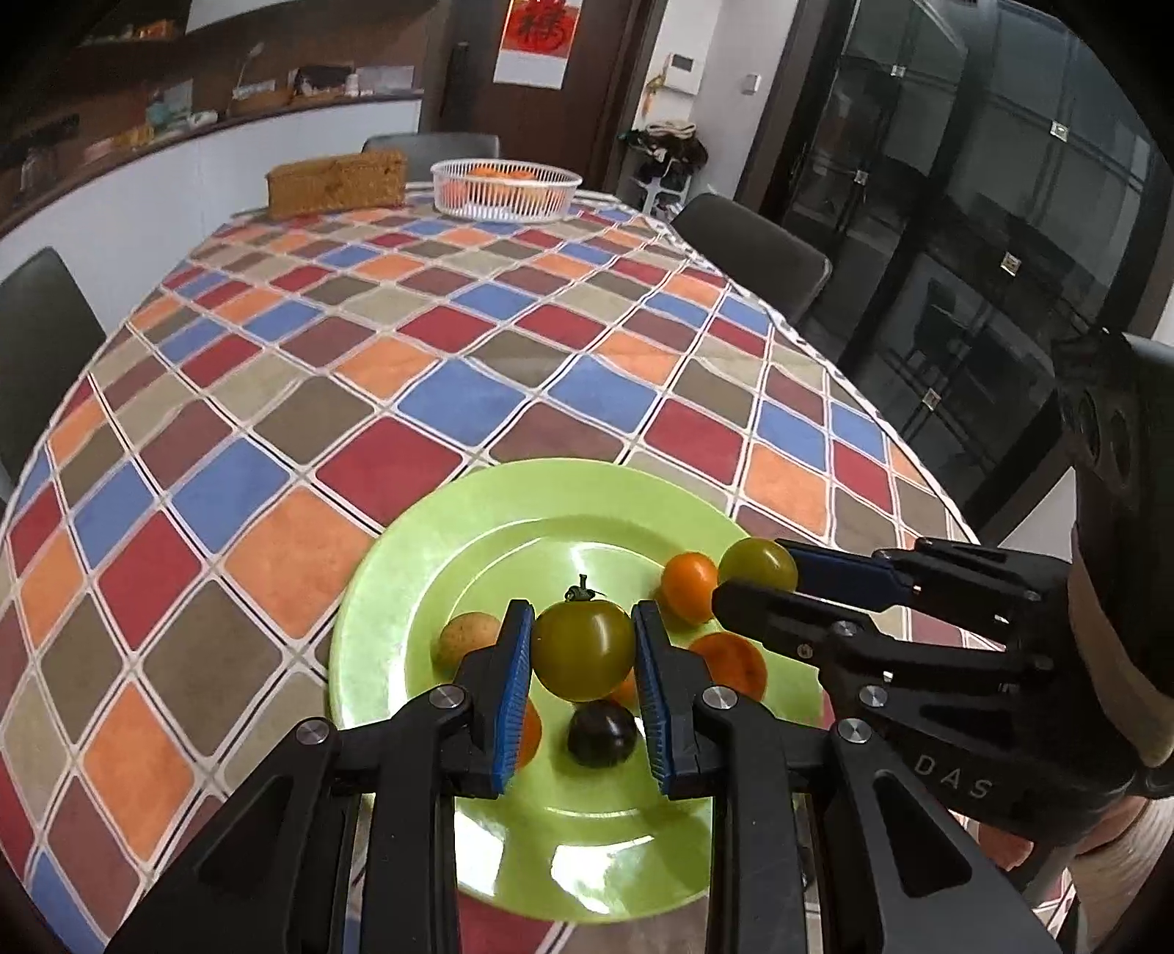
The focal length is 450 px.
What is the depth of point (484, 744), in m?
0.070
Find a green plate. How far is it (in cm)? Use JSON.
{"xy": [572, 842], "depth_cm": 13.2}
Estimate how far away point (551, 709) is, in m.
0.173
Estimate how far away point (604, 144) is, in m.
1.750
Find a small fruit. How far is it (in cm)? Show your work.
Position in the image: (690, 574)
Edge pixels: (683, 619), (694, 552)
Size in the image = √((694 - 683)² + (619 - 552)²) = 68 px
Actual size ≈ 3.2 cm
Distance from the camera = focal length · actual size / size in the image = 450 · 3.2 / 68 = 21.2 cm
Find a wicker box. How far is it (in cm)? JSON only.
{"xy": [360, 180], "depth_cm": 55.6}
